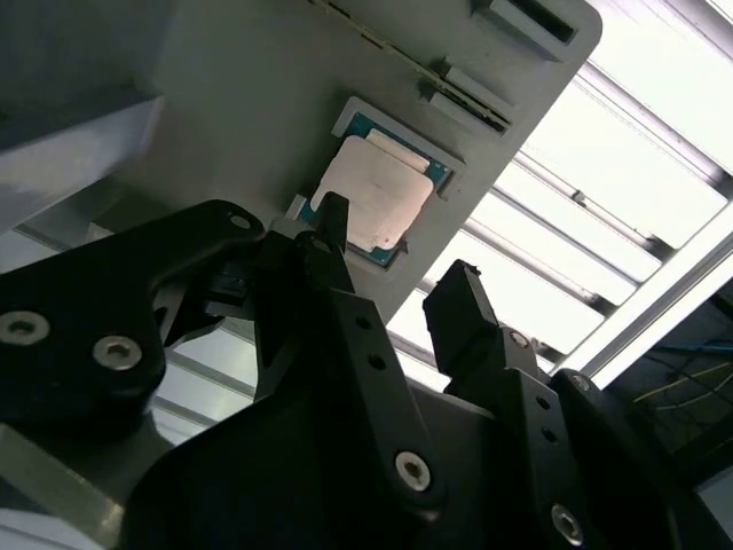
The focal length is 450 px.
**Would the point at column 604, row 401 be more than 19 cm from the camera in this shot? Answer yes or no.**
no

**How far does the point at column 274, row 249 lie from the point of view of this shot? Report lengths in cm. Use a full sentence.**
In this image, the depth of the point at column 274, row 249 is roughly 11.5 cm.

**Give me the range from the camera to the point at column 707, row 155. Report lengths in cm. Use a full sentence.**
Relative to the camera, the point at column 707, row 155 sits at a depth of 20.5 cm.

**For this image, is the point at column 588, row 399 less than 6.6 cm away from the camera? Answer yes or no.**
no

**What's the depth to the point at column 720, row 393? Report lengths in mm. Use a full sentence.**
The point at column 720, row 393 lies at roughly 1366 mm from the camera.

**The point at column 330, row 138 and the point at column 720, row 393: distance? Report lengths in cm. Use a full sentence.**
The 3D distance between the point at column 330, row 138 and the point at column 720, row 393 comes to 166.1 cm.

